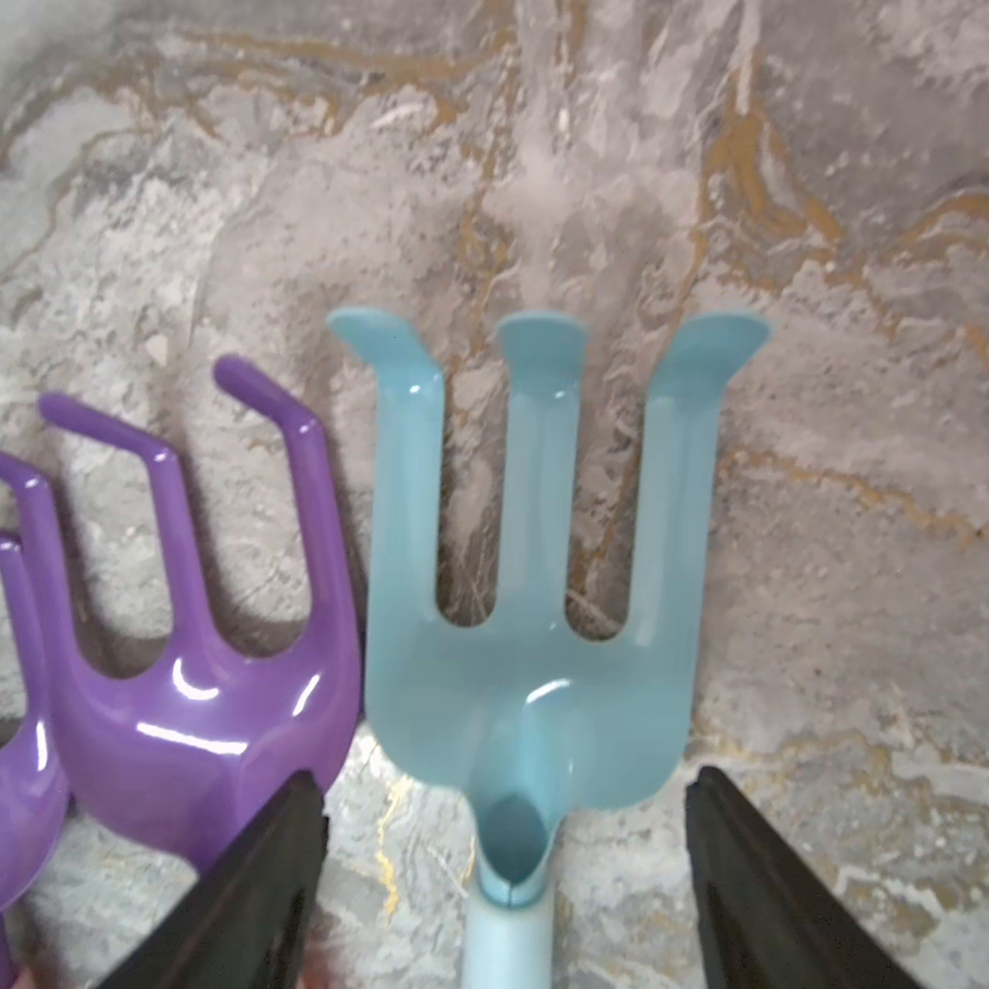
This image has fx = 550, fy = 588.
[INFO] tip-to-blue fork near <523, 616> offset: Right 0.2 centimetres, up 1.7 centimetres and forward 2.6 centimetres
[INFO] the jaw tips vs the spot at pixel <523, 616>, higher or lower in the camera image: Lower
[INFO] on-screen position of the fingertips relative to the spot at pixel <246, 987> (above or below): Above
